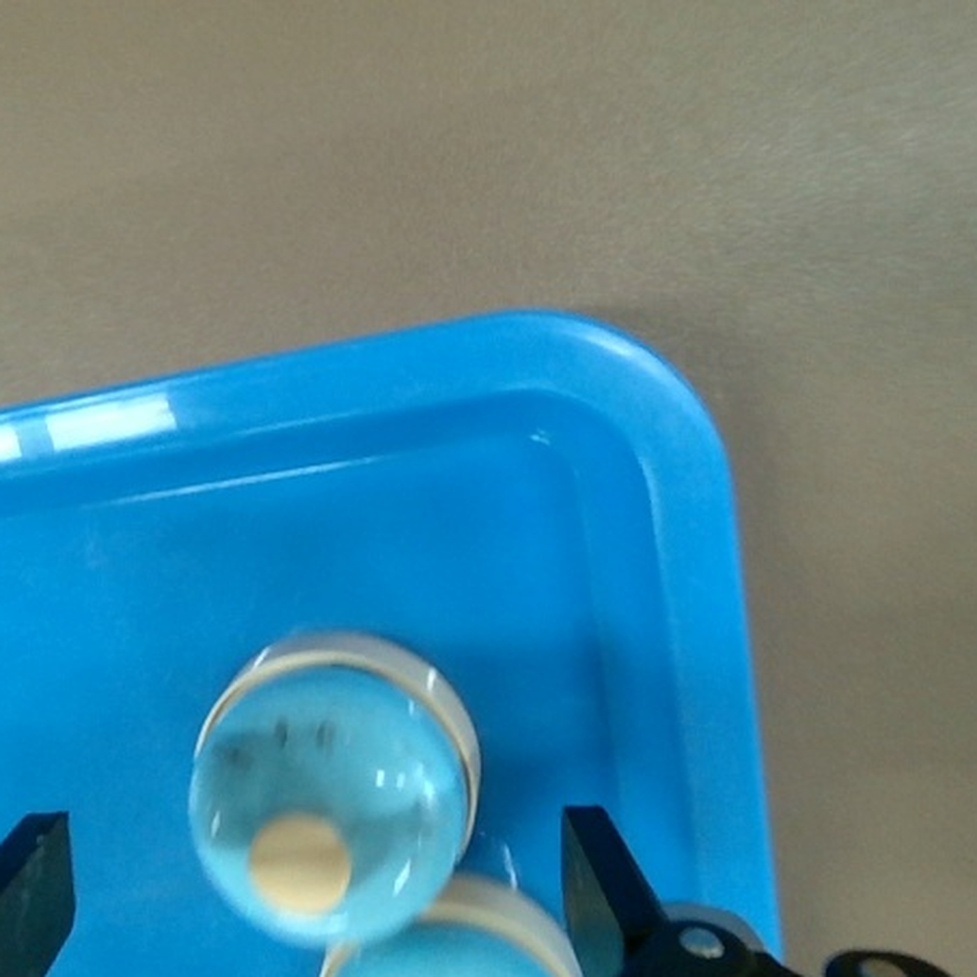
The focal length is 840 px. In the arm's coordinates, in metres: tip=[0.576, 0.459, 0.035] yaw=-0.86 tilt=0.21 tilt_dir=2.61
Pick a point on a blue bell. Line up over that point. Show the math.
Blue bell: pixel (335, 786)
Where the gripper would land: (316, 824)
Gap right in the image ≈ 0.004 m
Gap up in the image ≈ 0.009 m
Image right, in the arm's axes = (cos(yaw), sin(yaw)) = (cos(-0.86), sin(-0.86)) = (0.652, -0.758)
Image up, in the arm's axes = (-sin(yaw), cos(yaw)) = (0.758, 0.652)
Move = gap right * image right + gap up * image up = 0.004 * (0.652, -0.758) + 0.009 * (0.758, 0.652) = (0.009, 0.003) m
Goal = tip + move = (0.576, 0.459) + (0.009, 0.003) = (0.585, 0.462) m
Length of the move = sqrt(0.009^2 + 0.003^2) = 0.009 m
Lined up before moving (within 0.02 m)? 0.009 < 0.02, so yes
